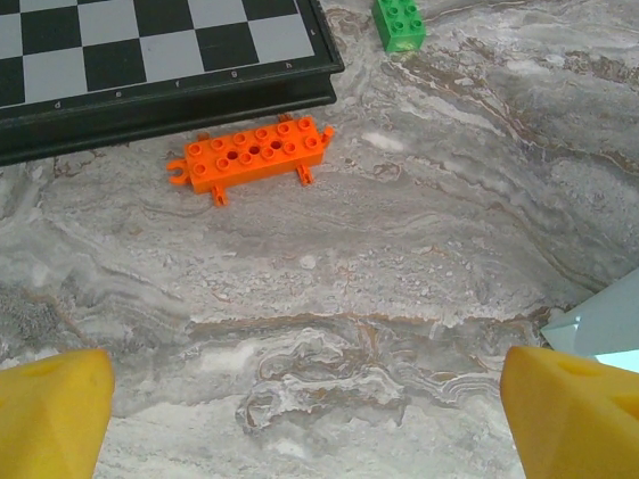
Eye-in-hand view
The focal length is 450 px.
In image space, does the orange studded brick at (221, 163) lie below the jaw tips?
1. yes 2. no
2.
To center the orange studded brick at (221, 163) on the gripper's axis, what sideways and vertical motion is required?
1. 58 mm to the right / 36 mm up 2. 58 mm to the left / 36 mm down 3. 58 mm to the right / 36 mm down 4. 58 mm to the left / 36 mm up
2.
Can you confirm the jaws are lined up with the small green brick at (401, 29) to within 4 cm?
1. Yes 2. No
2.
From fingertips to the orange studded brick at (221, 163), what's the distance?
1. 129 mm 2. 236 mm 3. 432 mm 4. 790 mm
2.
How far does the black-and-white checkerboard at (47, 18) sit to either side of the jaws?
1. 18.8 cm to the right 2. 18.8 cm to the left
2.
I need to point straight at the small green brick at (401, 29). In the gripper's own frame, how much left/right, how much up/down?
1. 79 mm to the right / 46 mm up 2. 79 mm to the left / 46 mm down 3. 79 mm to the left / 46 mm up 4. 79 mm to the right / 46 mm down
1.
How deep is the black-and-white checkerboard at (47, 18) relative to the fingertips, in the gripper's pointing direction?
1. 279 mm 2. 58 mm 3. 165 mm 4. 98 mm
1.
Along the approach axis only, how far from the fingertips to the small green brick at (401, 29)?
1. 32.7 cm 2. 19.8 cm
1.
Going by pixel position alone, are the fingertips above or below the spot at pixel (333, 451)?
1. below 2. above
2.
